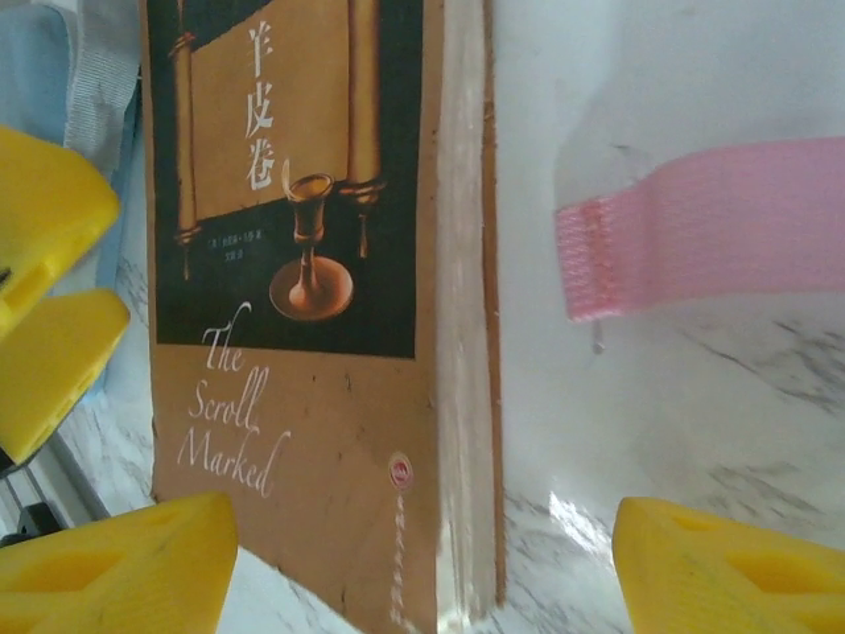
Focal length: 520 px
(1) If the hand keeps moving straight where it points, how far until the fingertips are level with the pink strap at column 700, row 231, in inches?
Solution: 1.2 in
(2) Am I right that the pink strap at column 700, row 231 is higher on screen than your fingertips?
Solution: yes
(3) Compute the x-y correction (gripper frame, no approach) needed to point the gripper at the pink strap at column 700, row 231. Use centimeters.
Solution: 5.4 cm to the right, 4.5 cm up
